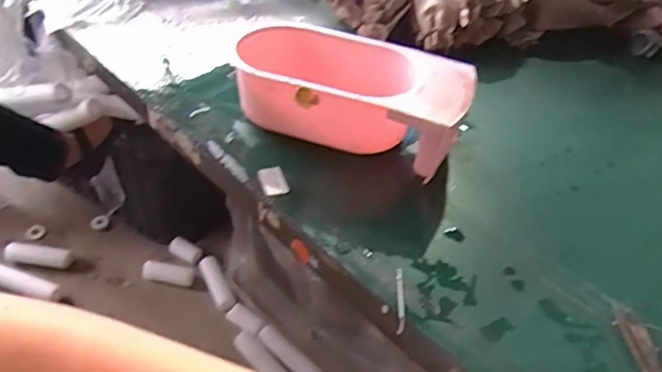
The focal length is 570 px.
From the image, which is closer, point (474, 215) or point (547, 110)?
point (474, 215)

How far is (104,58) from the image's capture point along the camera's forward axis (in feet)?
2.985

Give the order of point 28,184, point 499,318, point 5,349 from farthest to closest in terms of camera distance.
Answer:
1. point 28,184
2. point 499,318
3. point 5,349

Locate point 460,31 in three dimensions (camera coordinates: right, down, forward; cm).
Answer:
(19.9, -23.7, 86.8)

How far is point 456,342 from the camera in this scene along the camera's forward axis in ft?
1.694

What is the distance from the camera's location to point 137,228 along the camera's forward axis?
1.485 m

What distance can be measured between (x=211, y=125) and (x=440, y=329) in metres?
0.380

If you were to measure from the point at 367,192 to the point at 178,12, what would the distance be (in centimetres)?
50.8

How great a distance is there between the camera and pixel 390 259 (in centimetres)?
58.3

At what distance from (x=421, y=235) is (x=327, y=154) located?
16.5 centimetres

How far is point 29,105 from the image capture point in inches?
44.06

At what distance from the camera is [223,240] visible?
1.512 metres

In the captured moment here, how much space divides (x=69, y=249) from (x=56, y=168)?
0.367m

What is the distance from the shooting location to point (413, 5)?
0.895 metres

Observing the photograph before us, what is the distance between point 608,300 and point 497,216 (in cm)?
14.6

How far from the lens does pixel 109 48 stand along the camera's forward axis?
2.962 ft

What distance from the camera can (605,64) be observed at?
918 mm

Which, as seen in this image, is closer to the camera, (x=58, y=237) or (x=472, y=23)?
(x=472, y=23)

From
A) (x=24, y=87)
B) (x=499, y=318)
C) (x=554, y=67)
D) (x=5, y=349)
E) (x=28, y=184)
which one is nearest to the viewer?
(x=5, y=349)

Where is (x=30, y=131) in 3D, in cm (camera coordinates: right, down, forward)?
(-57.9, -10.5, 109.2)

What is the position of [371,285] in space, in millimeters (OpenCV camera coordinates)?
(40, 97, 554)

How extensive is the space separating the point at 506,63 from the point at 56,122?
0.877 meters

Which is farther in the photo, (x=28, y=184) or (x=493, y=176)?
(x=28, y=184)
